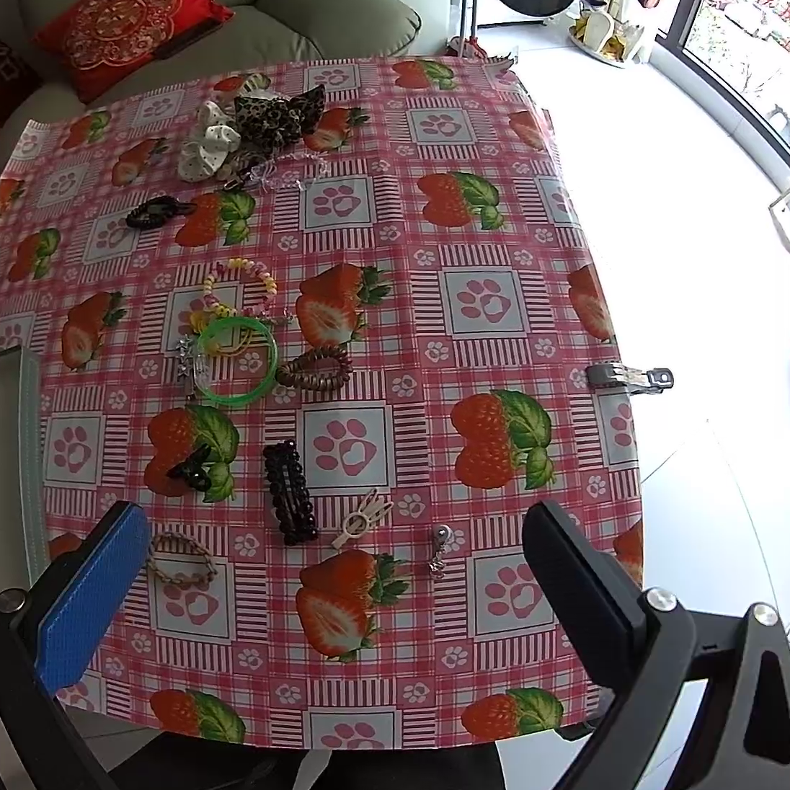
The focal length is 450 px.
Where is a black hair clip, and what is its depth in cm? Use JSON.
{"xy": [282, 465], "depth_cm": 34.0}
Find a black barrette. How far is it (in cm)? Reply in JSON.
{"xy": [155, 211], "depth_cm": 44.0}
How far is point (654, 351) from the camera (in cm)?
95.4
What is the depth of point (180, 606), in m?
0.313
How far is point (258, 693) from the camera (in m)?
0.284
